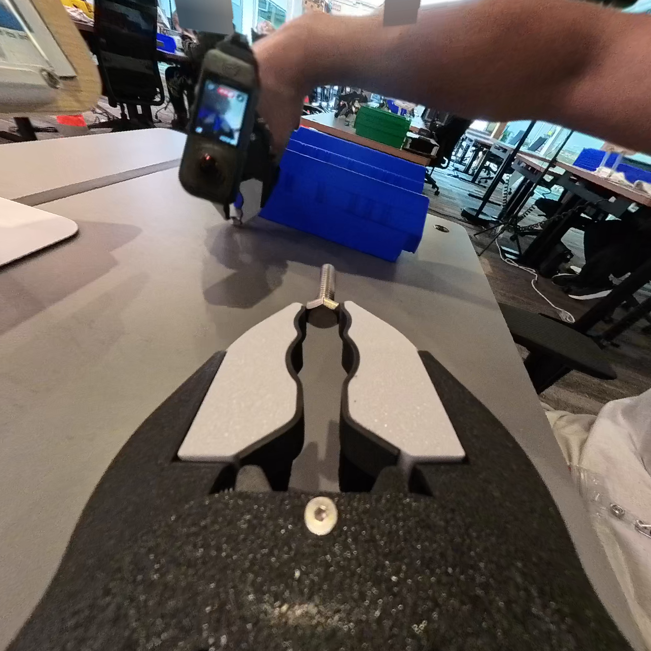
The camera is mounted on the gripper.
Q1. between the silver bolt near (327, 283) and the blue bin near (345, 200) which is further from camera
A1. the blue bin

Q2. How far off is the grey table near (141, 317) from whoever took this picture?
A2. 23.0cm

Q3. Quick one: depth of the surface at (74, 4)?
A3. 196.9cm

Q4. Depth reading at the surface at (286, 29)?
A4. 24.2cm

